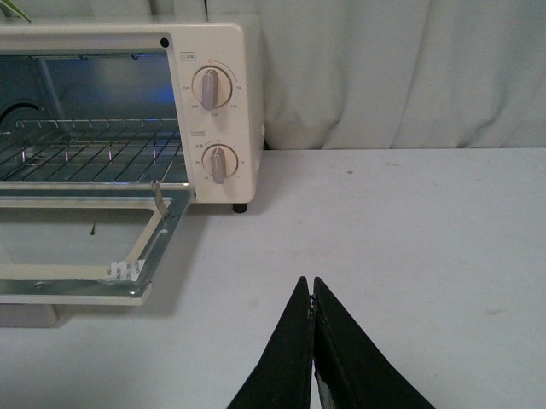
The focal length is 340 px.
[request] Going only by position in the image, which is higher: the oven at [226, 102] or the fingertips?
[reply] The oven at [226, 102]
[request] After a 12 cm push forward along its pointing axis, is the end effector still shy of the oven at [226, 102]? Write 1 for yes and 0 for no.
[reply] 1
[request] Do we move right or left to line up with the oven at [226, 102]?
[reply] Left
